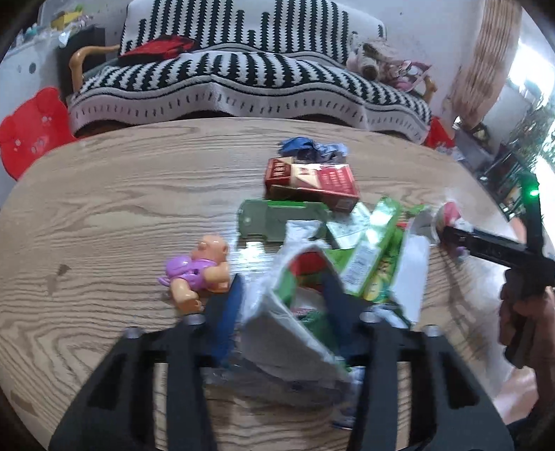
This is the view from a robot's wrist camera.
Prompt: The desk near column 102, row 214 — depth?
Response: I'd say 18cm.

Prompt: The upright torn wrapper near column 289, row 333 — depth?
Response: I'd say 8cm.

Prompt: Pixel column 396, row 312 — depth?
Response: I'd say 13cm.

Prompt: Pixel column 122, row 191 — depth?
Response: I'd say 20cm.

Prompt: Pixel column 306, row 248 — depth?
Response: I'd say 12cm.

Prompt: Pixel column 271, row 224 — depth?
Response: I'd say 18cm.

